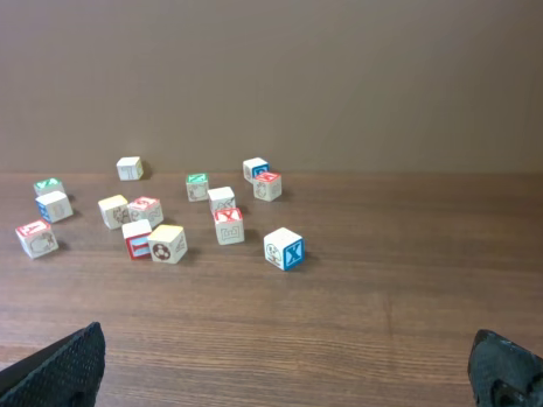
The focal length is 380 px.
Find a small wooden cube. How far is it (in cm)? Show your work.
Location: (35, 233)
Opposite edges: (30, 222), (43, 255)
Span in the image = √((43 − 30)² + (255 − 222)²) = 35 px
Actual span ≈ 4.1 cm
Distance from the camera = focal length × actual span / span in the image = 380 × 4.1 / 35 = 44.5 cm
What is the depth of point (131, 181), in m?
0.62
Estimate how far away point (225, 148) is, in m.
0.63
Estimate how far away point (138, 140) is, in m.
0.63
